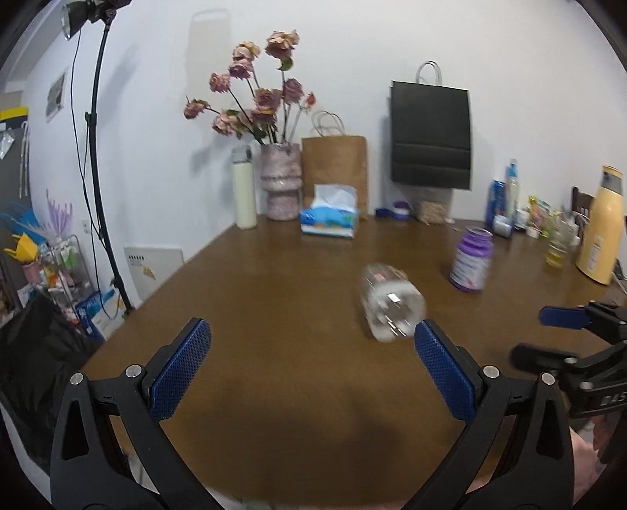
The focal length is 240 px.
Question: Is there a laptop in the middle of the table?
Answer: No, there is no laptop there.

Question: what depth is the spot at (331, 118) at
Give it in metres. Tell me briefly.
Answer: It's roughly 0.717 m from the lens.

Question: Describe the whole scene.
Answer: A gripper with blue pads reaches over a brown table in a room with white walls. A clear container lies on its side on the table near a purple-lidded jar, with a vase of flowers, paper bags and assorted bottles toward the back. A black stand and some cluttered items are on the left, and another dark gripper-like device is on the right.

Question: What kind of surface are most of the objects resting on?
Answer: A brown tabletop

